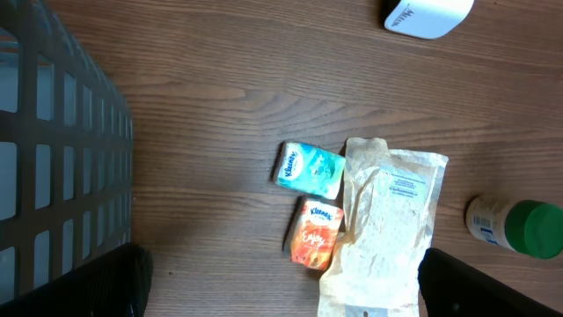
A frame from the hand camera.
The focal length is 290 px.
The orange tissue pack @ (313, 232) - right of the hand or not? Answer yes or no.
Yes
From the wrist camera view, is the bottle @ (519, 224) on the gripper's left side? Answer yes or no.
No
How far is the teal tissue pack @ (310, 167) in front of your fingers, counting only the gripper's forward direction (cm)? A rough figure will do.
22 centimetres in the pointing direction.
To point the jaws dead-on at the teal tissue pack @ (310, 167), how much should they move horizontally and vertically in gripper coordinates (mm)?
Aligning the claw with the teal tissue pack @ (310, 167) in the gripper frame takes 31 millimetres right and 81 millimetres down.
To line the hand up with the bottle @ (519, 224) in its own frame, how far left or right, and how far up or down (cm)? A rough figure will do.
Aligning the claw with the bottle @ (519, 224) in the gripper's frame takes 27 centimetres right and 14 centimetres down.
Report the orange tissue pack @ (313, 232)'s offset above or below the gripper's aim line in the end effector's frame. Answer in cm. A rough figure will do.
The up/down offset of the orange tissue pack @ (313, 232) from the tool axis, in the tool frame, is 15 centimetres down.
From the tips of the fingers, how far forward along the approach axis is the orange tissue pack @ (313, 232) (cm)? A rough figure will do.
19 centimetres in the pointing direction.
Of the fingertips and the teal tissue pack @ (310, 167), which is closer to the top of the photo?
The teal tissue pack @ (310, 167) is nearer the top of the photo than the fingertips.
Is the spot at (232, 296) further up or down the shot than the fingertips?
The spot at (232, 296) is further down in the shot.
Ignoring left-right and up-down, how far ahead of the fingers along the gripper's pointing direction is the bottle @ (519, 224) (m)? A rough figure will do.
0.19 metres in the pointing direction.
